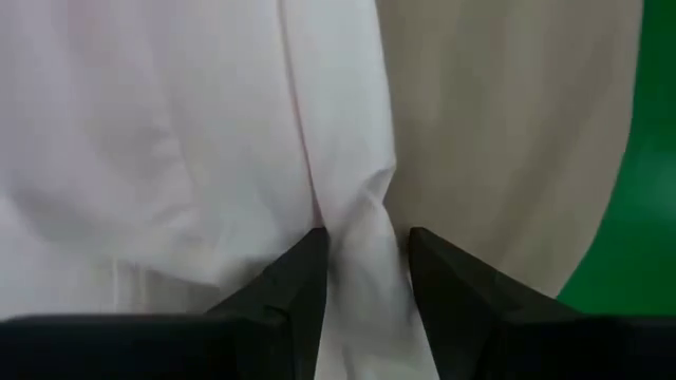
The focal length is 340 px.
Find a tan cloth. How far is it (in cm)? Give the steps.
Location: (510, 69)
Endpoints: (397, 147), (623, 147)
Span in the image = 623 - 397 = 226 px
True span ≈ 7.2 cm
Depth = focal length · true span / span in the image = 340 · 7.2 / 226 = 10.8 cm
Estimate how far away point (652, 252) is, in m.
0.213
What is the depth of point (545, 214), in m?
0.109
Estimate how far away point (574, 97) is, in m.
0.105
